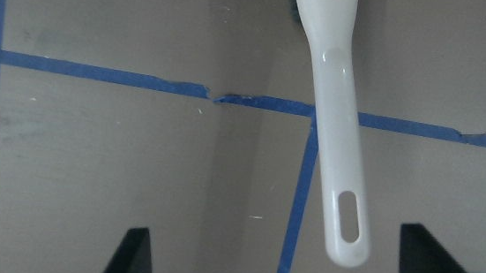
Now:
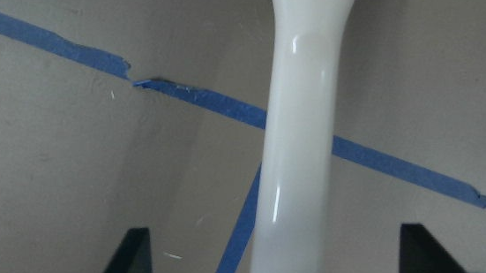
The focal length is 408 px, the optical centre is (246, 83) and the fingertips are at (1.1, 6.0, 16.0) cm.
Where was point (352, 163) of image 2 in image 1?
[370, 128]
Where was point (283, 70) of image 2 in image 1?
[320, 74]
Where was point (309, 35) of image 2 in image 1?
[331, 50]
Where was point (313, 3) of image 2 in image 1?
[331, 30]
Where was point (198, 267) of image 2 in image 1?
[275, 222]
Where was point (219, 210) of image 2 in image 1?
[283, 178]
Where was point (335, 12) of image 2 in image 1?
[345, 34]
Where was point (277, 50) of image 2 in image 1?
[314, 64]
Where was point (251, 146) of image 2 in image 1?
[298, 129]
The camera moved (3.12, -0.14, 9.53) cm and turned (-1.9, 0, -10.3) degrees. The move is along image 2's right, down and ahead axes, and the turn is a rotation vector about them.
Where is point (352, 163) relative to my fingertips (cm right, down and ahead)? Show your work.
In image 1: (370, 128)
Lens distortion: small
Without the rotation = (370, 128) rotated by (1.9, 0, 10.3) degrees = (361, 136)
Disparity in y = 136 - 163 = -27 px
Pixels from centre = 136 - 83 = 53 px
Depth = (focal length * move down - pixels from centre * move ahead) / disparity = (408 * (-0.14) - 53 * 9.53) / (-27) = (-57.12 - 505.09) / (-27) = -562.21 / (-27) = 20.8 cm
Right of the camera = (x - centre x) * depth / focal length = (352 - 246) * 20.8 / 408 = 5.4 cm
Down from the camera = (y - centre y) * depth / focal length = (163 - 83) * 20.8 / 408 = 4.1 cm
Offset = (right, down, depth) - fingertips = (5.4, 4.1, 20.8) - (1.1, 6.0, 16.0) = (4.3, -1.9, 4.8) cm
If I closed now, would that point be between the fingertips? no
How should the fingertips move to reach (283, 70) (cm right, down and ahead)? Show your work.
In image 1: (320, 74)
Lens distortion: small
Without the rotation = (320, 74) rotated by (1.9, 0, 10.3) degrees = (322, 74)
Disparity in x = 322 - 283 = 39 px
Pixels from centre = 322 - 246 = 76 px
Depth = (focal length * move right - pixels from centre * move ahead) / disparity = (408 * 3.12 - 76 * 9.53) / 39 = (1272.96 - 724.28) / 39 = 548.68 / 39 = 14.1 cm
Right of the camera = (x - centre x) * depth / focal length = (283 - 246) * 14.1 / 408 = 1.3 cm
Down from the camera = (y - centre y) * depth / focal length = (70 - 83) * 14.1 / 408 = -0.4 cm
Offset = (right, down, depth) - fingertips = (1.3, -0.4, 14.1) - (1.1, 6.0, 16.0) = (0.2, -6.4, -1.9) cm
If I closed now, would that point be between the fingertips? no
